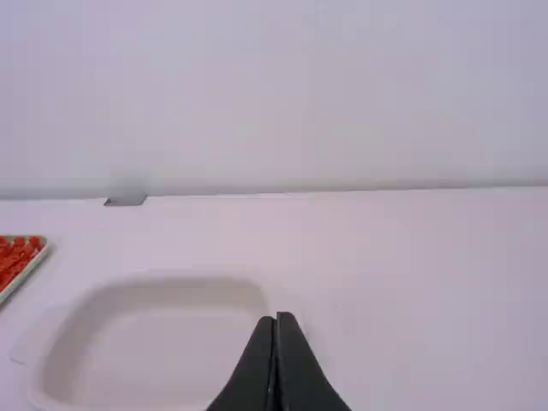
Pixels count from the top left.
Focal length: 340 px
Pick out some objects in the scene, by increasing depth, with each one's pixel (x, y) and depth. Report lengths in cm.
1. white plastic tray: [165, 343]; 31.6 cm
2. red food piece: [11, 259]; 40.7 cm
3. white plastic tray: [34, 262]; 40.9 cm
4. red food piece: [5, 249]; 42.6 cm
5. red food piece: [17, 250]; 42.8 cm
6. red food piece: [29, 249]; 43.1 cm

